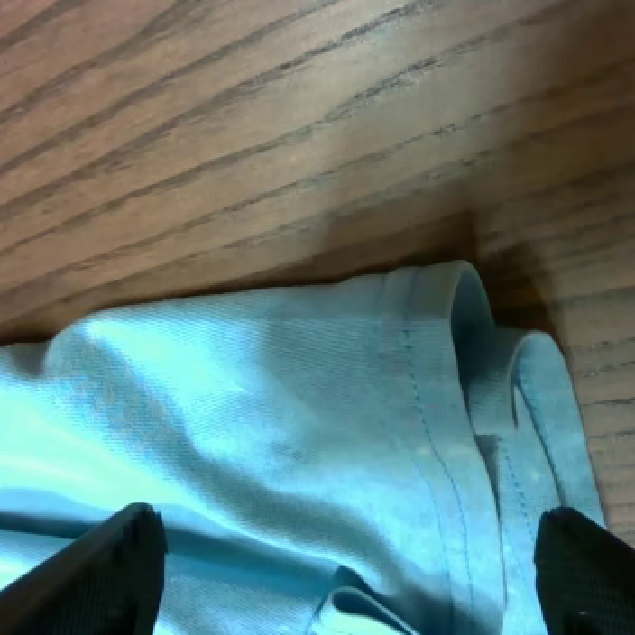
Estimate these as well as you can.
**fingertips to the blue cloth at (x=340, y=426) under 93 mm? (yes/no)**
Yes.

